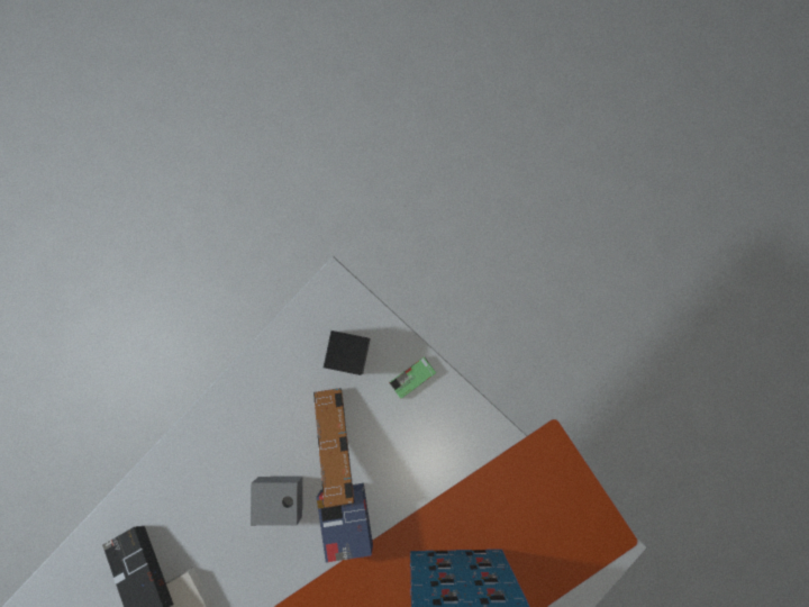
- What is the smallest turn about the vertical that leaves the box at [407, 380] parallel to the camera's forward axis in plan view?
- 54°
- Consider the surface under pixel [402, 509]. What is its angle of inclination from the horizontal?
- 0°
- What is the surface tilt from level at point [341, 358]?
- 0°
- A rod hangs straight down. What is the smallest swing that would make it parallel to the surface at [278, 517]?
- 90°
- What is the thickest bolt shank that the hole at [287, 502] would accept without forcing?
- 1.6 centimetres
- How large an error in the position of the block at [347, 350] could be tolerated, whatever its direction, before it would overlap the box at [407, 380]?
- 4.0 centimetres
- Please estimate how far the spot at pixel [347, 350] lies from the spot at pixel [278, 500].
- 22.7 centimetres
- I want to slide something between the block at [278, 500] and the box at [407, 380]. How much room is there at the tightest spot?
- 18.0 centimetres
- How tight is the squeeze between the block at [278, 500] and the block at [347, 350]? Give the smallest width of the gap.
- 16.1 centimetres
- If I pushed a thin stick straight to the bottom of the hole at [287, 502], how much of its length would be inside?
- 1.6 centimetres
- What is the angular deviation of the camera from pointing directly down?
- 4°
